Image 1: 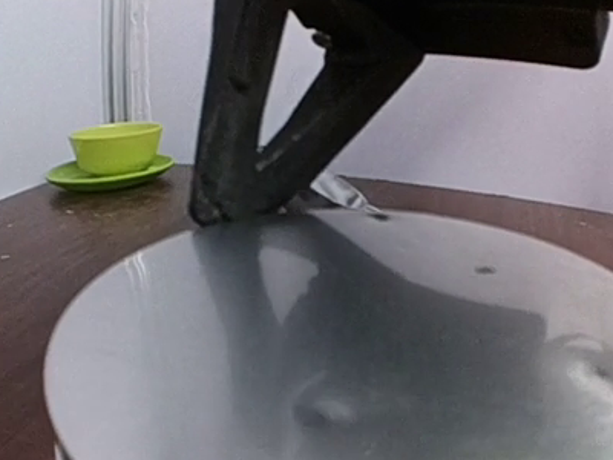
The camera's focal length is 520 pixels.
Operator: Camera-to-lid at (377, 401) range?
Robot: Around 4.5 cm
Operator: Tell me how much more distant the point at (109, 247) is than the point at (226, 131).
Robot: Around 27.4 cm
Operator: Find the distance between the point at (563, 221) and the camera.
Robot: Around 45.6 cm
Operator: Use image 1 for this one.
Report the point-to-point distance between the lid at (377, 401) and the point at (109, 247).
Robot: Around 35.6 cm
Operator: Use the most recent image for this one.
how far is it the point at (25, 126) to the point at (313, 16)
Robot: Around 57.2 cm
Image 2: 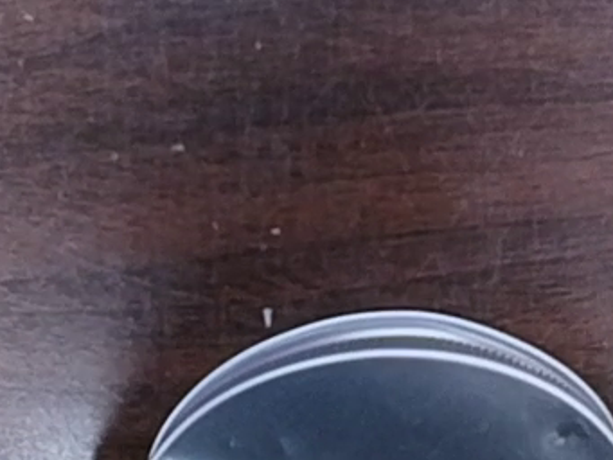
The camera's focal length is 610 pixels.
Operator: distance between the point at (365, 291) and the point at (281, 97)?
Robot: Around 3.1 cm
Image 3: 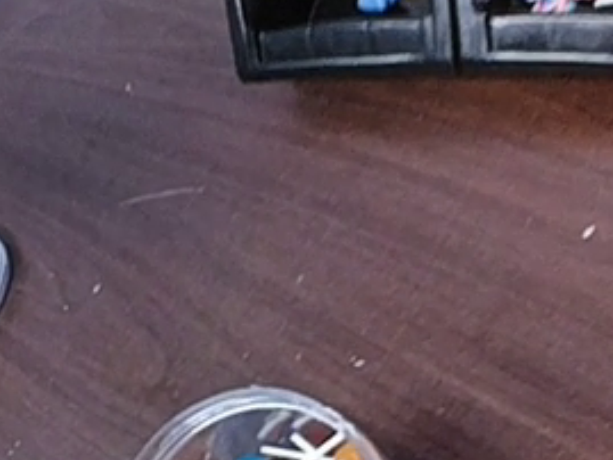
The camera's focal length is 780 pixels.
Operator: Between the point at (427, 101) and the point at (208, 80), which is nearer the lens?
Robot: The point at (427, 101)
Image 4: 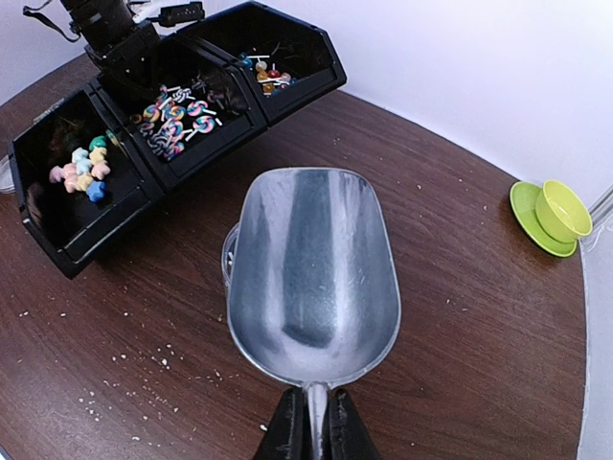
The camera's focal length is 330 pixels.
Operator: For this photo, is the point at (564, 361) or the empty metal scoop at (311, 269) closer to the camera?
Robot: The empty metal scoop at (311, 269)
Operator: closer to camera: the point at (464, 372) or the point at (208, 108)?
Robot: The point at (464, 372)
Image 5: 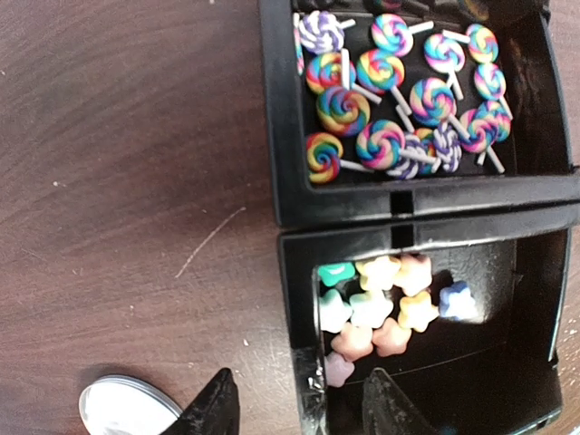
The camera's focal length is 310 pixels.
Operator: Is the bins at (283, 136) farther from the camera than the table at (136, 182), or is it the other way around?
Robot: The table
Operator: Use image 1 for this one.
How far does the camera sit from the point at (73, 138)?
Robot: Around 53.3 cm
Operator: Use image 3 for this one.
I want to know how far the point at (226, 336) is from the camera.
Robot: Around 35.6 cm
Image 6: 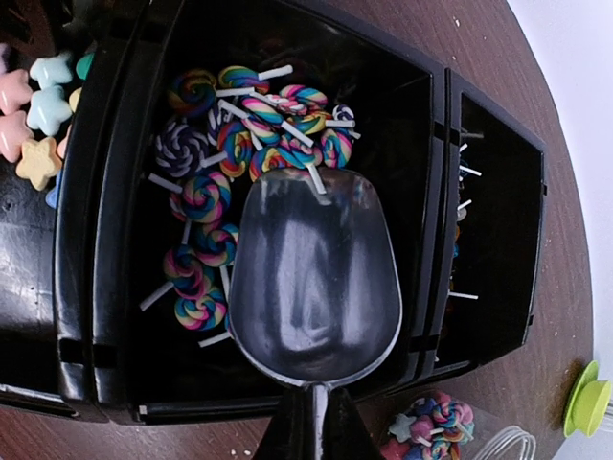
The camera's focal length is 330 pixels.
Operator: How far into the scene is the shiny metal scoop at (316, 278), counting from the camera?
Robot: Around 11.8 cm
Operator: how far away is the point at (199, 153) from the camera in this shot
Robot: Around 14.5 cm
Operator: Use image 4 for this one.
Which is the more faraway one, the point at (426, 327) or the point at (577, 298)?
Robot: The point at (577, 298)
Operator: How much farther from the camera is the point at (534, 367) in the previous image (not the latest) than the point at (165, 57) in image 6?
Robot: 5.9 cm
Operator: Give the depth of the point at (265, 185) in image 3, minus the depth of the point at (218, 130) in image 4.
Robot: 10.7 cm
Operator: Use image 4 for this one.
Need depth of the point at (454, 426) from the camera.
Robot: Around 25.4 cm
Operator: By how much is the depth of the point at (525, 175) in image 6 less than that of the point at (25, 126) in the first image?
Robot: 37.0 cm
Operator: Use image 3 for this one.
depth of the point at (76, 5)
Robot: Around 58.9 cm
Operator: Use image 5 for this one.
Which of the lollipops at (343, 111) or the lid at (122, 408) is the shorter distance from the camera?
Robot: The lollipops
